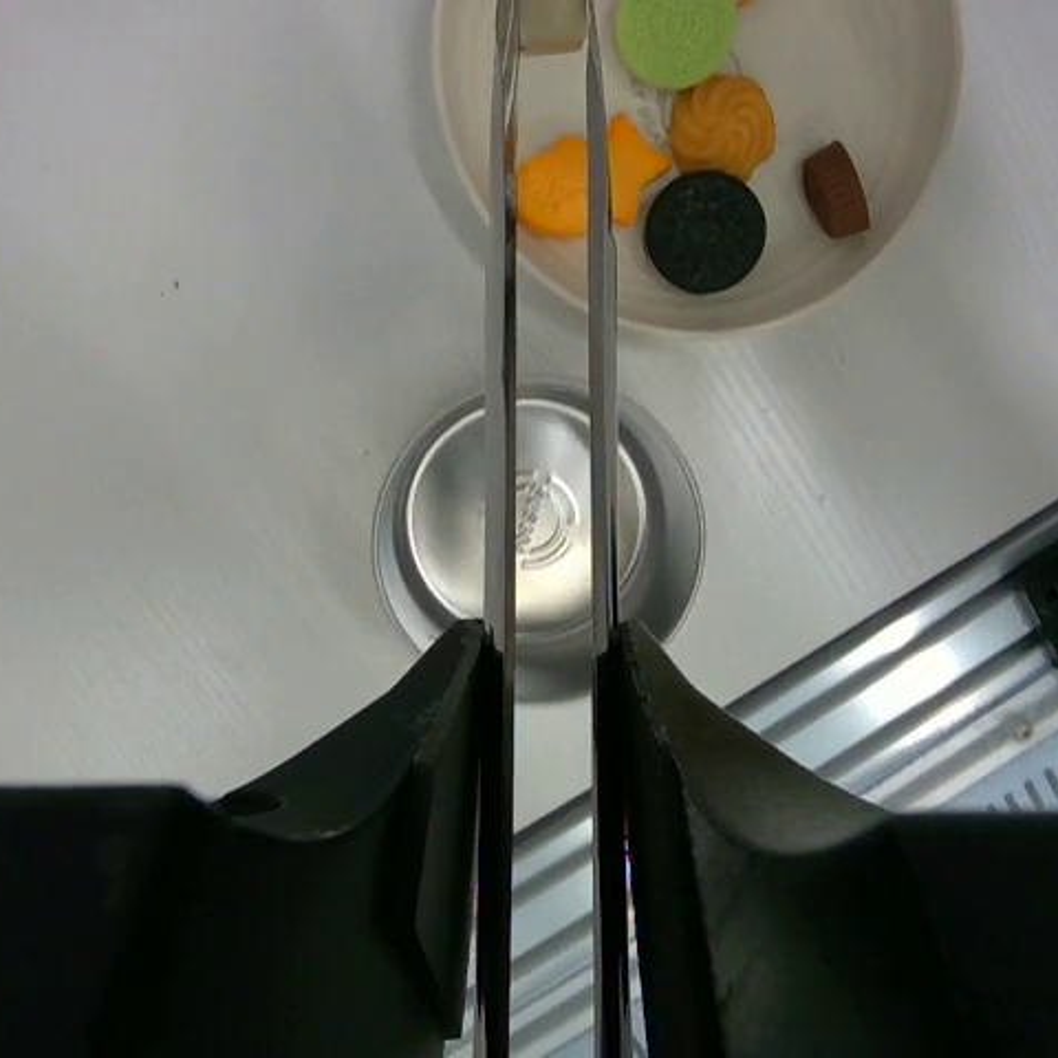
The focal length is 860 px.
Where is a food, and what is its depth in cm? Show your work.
Pixel: (724, 122)
Endpoints: (671, 127), (774, 127)
Apparent span = 774 - 671 = 103 px
True span ~ 4.0 cm
Distance = focal length * true span / apparent span = 860 * 4.0 / 103 = 33.4 cm
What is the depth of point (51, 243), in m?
0.33
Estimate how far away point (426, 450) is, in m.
0.34
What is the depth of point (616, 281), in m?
0.34
